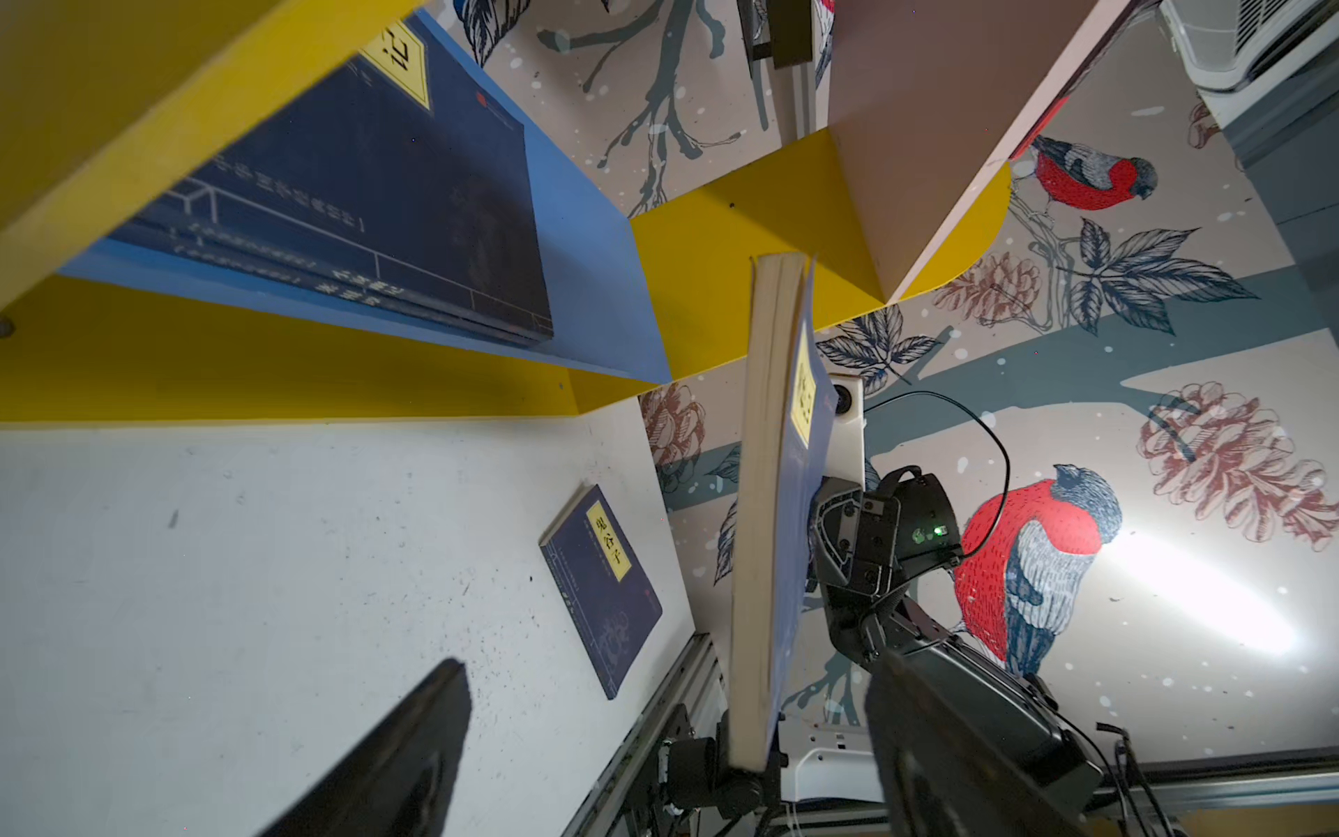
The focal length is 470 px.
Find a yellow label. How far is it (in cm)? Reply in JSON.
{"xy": [597, 515], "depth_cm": 57.2}
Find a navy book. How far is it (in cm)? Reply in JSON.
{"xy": [369, 193], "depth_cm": 17.1}
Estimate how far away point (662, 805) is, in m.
0.53
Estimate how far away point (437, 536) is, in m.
0.36
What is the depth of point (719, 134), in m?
0.77
